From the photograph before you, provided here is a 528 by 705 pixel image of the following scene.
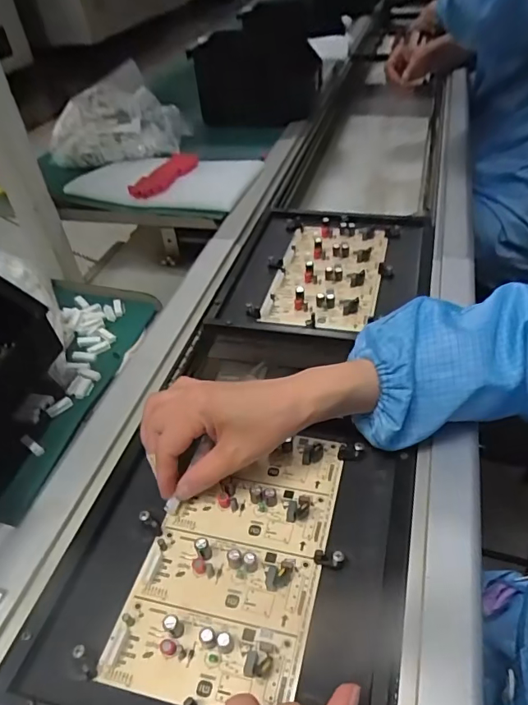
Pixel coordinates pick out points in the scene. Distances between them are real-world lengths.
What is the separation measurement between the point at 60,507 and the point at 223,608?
0.152 metres

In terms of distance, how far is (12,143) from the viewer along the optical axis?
2.210 ft

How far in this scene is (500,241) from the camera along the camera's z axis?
112.2cm

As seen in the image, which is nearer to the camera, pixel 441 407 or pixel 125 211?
pixel 441 407

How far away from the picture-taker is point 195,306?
57.3cm

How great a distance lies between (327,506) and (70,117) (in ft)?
2.917

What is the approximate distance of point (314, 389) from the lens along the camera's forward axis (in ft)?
1.126

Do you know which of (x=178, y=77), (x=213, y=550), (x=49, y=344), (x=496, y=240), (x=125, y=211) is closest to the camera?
(x=213, y=550)

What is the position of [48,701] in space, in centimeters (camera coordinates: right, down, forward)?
(-13.1, 21.0, 24.4)

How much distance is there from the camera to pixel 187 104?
151.8 centimetres

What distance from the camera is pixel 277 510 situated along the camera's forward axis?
0.348 meters

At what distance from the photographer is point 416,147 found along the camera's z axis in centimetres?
130.6

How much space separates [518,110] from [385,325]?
958 millimetres

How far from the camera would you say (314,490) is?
14.21 inches

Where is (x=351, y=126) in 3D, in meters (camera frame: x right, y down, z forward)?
(0.226, -0.538, 1.350)

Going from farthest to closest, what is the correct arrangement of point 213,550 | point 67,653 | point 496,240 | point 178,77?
point 178,77, point 496,240, point 213,550, point 67,653

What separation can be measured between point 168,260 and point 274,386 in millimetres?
581

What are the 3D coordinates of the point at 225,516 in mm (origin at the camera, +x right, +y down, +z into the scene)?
(-30, 131, 346)

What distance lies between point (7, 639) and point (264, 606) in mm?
168

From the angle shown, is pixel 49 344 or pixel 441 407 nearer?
pixel 441 407

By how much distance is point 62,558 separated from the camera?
31.7 cm

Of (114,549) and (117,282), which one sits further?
(117,282)

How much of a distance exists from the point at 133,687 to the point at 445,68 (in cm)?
153.2
